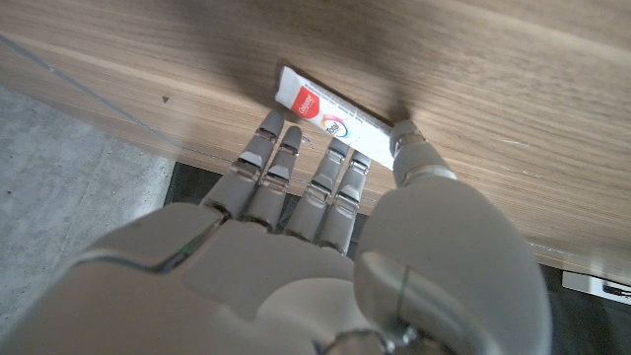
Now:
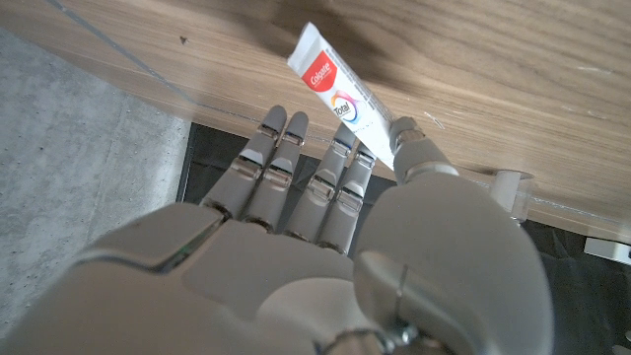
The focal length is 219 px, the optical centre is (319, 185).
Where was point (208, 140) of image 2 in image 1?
[191, 179]
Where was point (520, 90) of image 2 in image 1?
[464, 153]
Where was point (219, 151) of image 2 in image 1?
[201, 189]
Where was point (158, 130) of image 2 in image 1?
[140, 170]
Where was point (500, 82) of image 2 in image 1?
[447, 147]
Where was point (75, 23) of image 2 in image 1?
[62, 79]
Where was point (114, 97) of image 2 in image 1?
[97, 139]
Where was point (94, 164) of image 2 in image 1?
[66, 206]
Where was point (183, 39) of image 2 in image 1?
[166, 99]
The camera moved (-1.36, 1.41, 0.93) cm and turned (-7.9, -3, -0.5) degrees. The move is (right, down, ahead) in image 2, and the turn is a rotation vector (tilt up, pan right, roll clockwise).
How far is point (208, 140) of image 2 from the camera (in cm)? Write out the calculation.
Same point in image 1: (191, 179)
Lens distortion: small
Corrected for the turn = (191, 179) rotated by (7.9, 3, 0.5) degrees = (205, 148)
Parallax in y = 148 - 140 = 8 px, too small to triangulate
Depth by eye: about 70.1 cm
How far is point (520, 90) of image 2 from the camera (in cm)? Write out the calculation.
Same point in image 1: (464, 153)
Lens distortion: small, but non-square pixels can throw off triangulation
Depth by eye: about 13.8 cm
